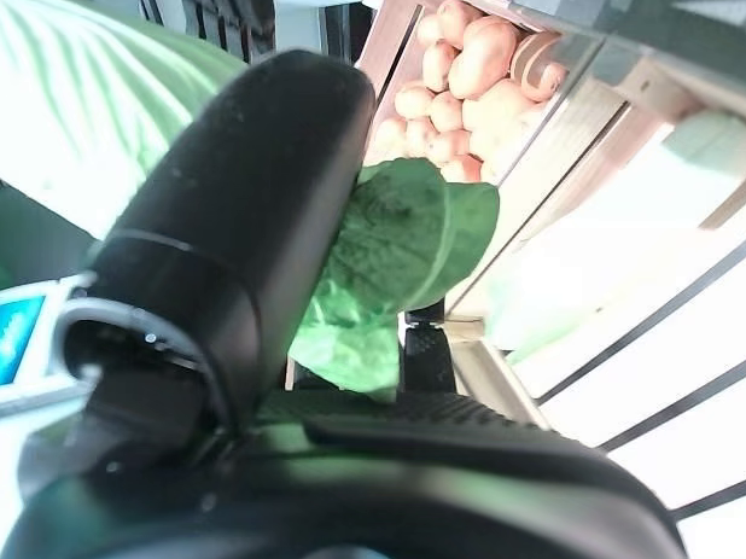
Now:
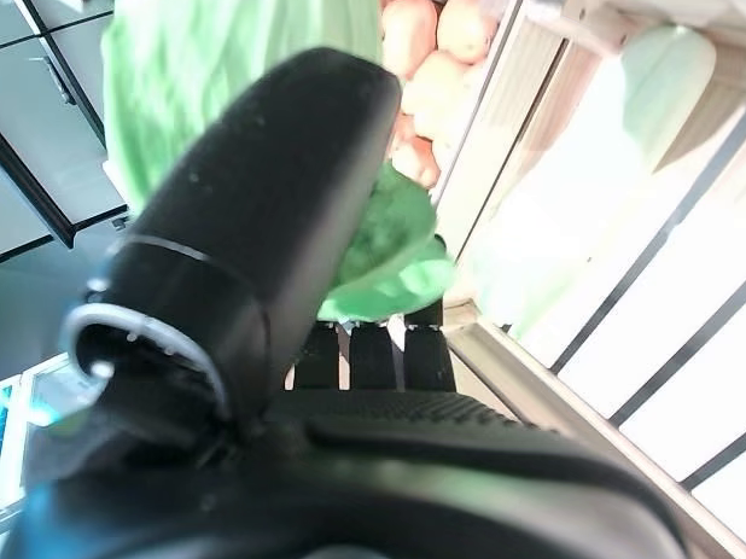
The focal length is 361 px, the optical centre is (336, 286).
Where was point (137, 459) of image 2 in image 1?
on the gripper
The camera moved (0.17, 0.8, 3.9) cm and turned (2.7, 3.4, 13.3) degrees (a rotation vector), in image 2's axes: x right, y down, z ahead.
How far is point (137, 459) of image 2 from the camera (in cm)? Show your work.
Match in image 1: it moves with the camera, so can't triangulate
Estimated depth ≈ 5.0 cm
